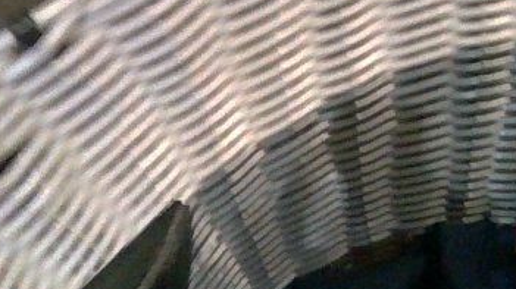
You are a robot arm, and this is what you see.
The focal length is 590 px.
Measure how far the white woven basket at pixel (424, 18) is from the gripper's fingertips. In centimetres, please.
Answer: Around 18.3 cm
